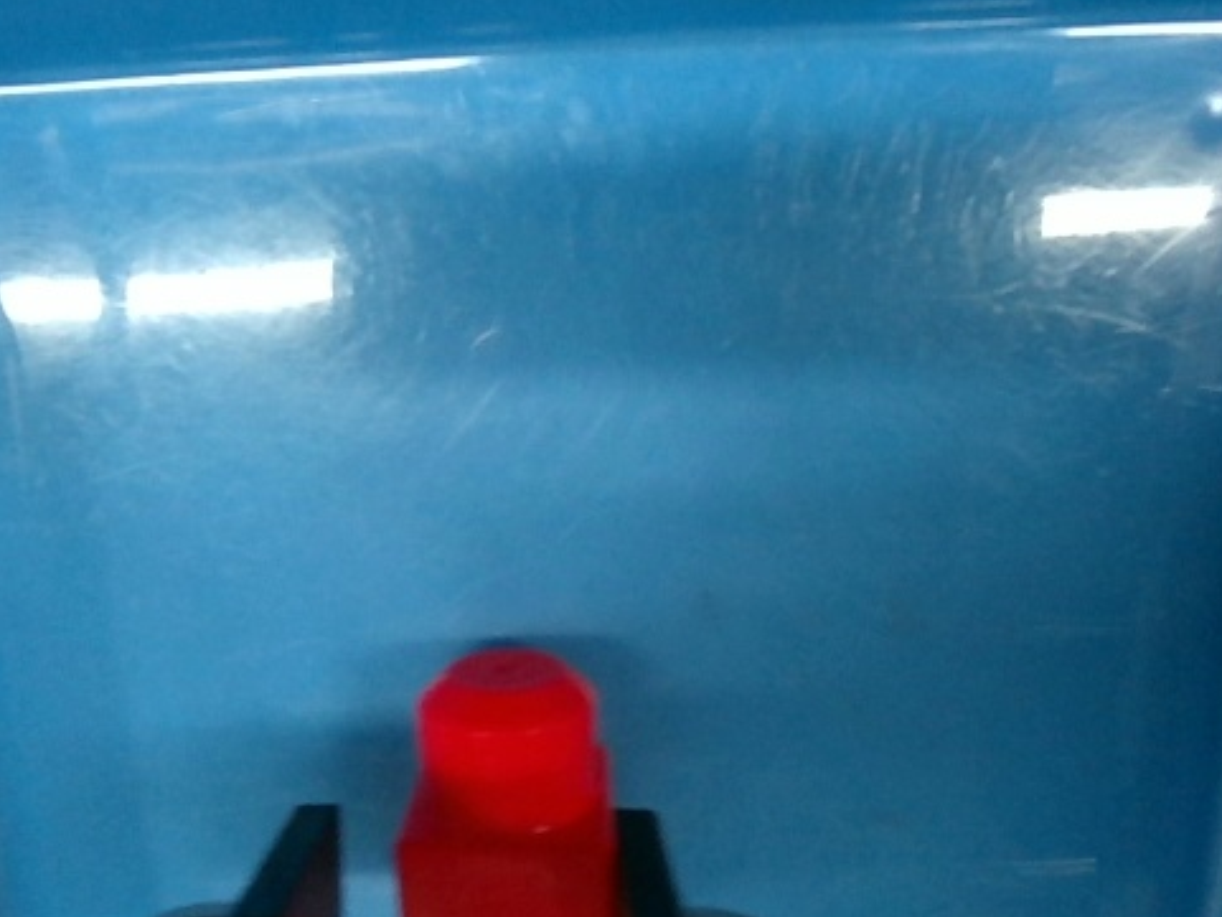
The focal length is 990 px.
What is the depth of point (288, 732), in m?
0.17
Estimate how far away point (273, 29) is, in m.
0.13
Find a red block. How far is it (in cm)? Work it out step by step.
Location: (506, 849)
Opposite edges: (397, 856), (613, 856)
Size in the image = 613 - 397 = 216 px
Physical size ≈ 3.0 cm
Depth = focal length · physical size / size in the image = 990 · 3.0 / 216 = 13.8 cm
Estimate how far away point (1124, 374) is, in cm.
14.6
